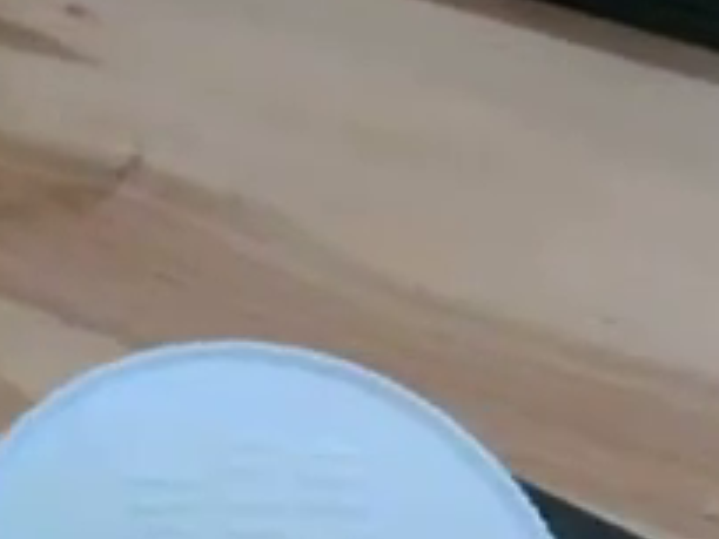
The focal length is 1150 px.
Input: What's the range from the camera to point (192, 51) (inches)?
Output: 7.7 inches or so.
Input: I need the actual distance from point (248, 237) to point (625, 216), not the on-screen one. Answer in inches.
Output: Best guess: 2.4 inches.
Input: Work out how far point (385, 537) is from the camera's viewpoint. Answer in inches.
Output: About 3.2 inches from the camera.
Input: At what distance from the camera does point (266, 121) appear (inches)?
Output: The depth is 7.4 inches.
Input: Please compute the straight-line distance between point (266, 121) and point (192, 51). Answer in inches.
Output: The distance is about 0.8 inches.
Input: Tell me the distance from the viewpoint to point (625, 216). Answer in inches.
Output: The depth is 7.6 inches.
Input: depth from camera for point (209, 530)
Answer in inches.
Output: Looks like 3.0 inches.
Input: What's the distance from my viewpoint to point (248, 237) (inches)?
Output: I'd estimate 6.9 inches.
